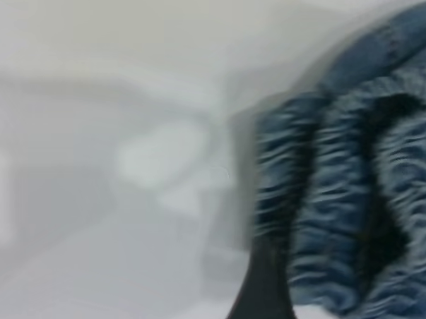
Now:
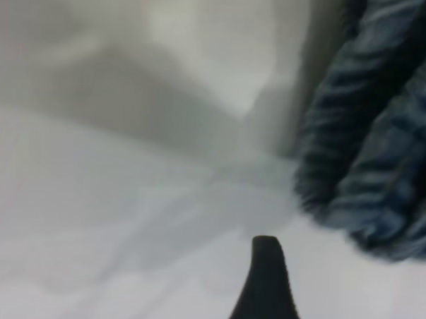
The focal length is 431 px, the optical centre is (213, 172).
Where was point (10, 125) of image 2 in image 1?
[172, 298]
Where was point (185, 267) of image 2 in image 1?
out of view
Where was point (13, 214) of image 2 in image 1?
out of view
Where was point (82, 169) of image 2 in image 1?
[210, 315]
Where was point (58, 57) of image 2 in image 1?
[190, 257]
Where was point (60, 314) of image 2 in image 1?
out of view
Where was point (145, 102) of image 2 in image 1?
[238, 268]
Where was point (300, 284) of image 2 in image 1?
out of view
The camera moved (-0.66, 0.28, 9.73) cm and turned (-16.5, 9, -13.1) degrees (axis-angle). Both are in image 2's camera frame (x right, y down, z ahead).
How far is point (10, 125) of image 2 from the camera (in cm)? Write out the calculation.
Match in image 1: (172, 298)
Lens distortion: small
With the camera's turn undone = (172, 298) rotated by (16.5, -9, 13.1) degrees = (92, 153)
Parallax in x = 92 − 10 = 82 px
Pixels from centre = 92 − 213 = -121 px
Depth = (focal length × move right − pixels from centre × move ahead) / parallax = (431 × (-0.66) − (-121) × 9.73) / 82 = (-284.46 − (-1177.33)) / 82 = 892.87 / 82 = 10.9 cm
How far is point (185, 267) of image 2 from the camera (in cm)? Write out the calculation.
Match in image 1: out of view, so can't triangulate
Estimated depth ≈ 16.3 cm
